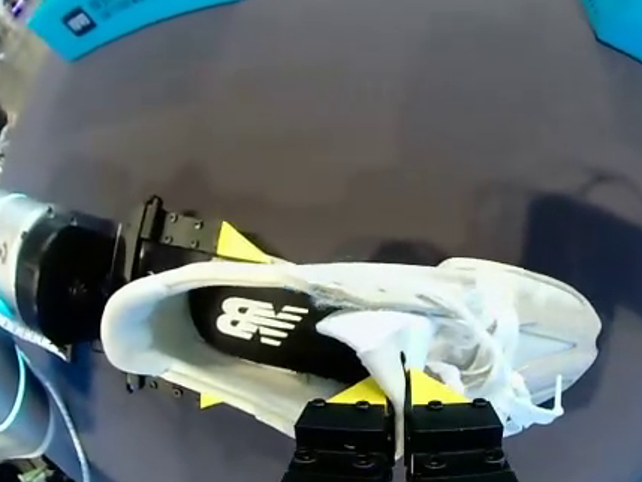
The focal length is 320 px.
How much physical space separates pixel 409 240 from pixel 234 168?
0.150 meters

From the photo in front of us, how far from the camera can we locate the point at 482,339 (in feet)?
0.382

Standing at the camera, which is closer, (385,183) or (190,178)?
(385,183)

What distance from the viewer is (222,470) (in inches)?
8.80

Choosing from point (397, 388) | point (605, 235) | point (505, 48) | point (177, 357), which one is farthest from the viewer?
point (505, 48)

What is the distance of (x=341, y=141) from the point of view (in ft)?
0.767

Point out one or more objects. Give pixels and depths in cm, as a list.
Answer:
- tongue (376, 334): 11.6 cm
- insole (262, 325): 18.7 cm

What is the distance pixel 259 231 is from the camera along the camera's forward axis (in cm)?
23.7

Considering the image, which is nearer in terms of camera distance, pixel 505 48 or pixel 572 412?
pixel 572 412

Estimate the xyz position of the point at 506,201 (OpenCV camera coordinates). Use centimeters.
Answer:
(13.8, -3.2, 20.6)

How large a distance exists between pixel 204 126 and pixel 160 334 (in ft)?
0.598

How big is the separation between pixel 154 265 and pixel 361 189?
15.5cm

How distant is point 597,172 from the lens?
0.191 m

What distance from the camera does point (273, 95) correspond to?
0.250 metres

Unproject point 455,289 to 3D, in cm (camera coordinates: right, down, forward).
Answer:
(5.8, 2.1, 12.7)

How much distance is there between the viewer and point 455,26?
0.756 ft

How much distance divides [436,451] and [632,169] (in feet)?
1.028

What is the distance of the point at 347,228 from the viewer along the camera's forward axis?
225mm
